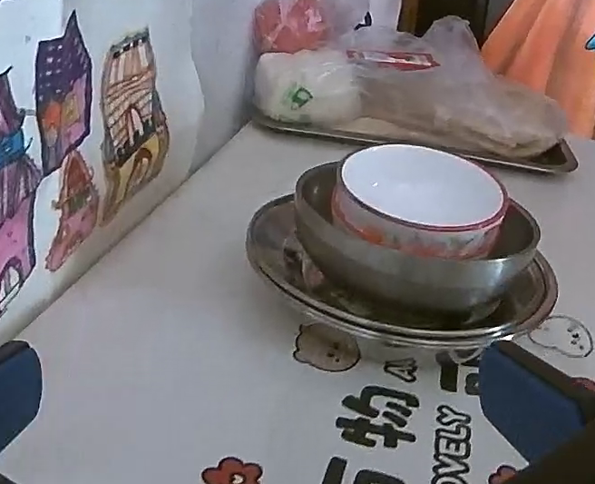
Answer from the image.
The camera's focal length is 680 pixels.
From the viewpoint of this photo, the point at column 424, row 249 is 30.9 cm away.
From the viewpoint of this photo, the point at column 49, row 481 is 22.3 cm away.
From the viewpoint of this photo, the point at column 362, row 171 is 34.5 cm away.
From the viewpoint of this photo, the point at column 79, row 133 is 32.0 cm away.
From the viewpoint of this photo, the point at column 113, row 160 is 35.9 cm away.
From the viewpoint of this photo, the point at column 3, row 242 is 27.6 cm away.
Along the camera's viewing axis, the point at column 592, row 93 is 95.0 cm out.
